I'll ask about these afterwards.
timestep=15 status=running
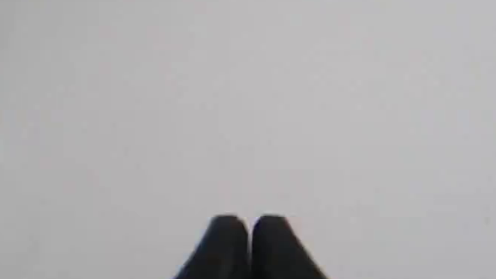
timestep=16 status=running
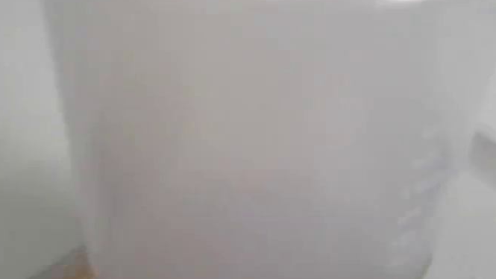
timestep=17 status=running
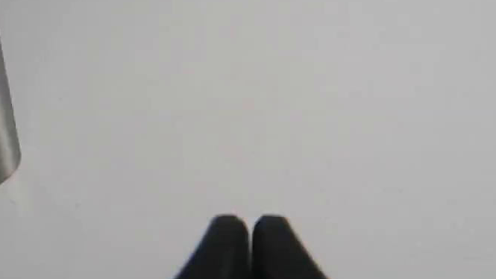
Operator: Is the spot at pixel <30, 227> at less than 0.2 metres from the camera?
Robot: Nope
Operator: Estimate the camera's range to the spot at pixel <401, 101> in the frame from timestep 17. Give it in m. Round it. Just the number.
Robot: 0.50
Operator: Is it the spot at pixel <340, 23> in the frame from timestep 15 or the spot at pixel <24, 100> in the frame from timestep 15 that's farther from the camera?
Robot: spot at pixel <340, 23> in the frame from timestep 15
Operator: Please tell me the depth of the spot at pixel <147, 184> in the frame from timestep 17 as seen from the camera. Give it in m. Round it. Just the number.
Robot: 0.42
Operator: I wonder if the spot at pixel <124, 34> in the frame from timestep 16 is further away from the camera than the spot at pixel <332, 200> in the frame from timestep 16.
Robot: Yep
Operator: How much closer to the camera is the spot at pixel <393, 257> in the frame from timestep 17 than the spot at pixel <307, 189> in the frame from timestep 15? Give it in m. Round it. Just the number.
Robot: 0.06
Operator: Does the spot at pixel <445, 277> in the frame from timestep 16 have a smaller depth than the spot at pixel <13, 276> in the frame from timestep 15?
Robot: Yep
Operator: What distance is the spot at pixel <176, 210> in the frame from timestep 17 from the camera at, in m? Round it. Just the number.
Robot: 0.40
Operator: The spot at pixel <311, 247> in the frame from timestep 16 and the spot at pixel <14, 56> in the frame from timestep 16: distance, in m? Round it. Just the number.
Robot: 0.15
